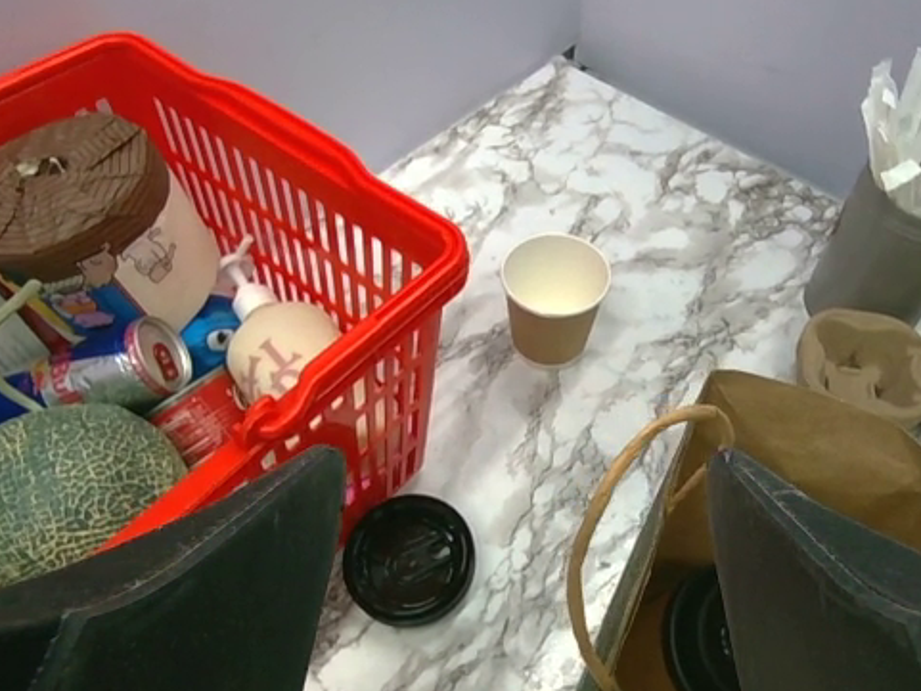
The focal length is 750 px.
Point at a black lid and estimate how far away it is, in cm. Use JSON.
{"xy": [408, 559], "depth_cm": 52.5}
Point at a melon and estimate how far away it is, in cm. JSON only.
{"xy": [52, 489], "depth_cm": 38.7}
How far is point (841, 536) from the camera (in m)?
0.098
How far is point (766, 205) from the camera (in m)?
0.799
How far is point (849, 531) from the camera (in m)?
0.100
